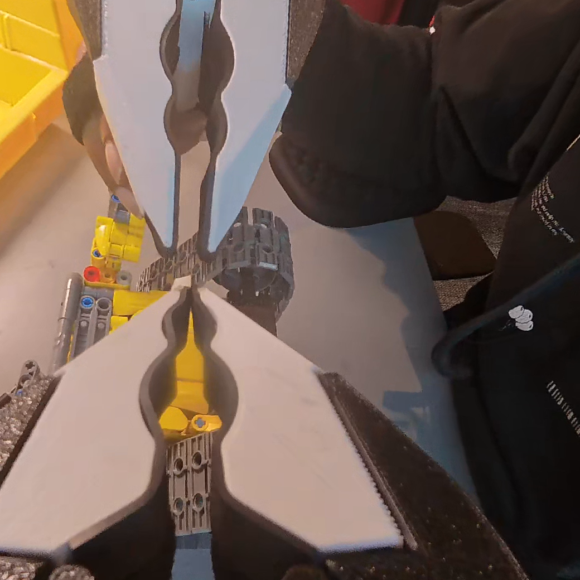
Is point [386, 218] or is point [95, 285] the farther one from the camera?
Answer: point [386, 218]
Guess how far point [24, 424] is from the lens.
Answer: 7.3 centimetres
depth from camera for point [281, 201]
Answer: 44.3 centimetres
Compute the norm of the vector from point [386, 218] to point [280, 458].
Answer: 41.4 centimetres
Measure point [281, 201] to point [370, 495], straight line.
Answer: 38.8 centimetres
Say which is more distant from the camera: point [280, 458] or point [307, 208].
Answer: point [307, 208]
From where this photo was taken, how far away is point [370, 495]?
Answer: 7.3 centimetres
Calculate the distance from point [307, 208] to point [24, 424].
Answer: 38.3 centimetres
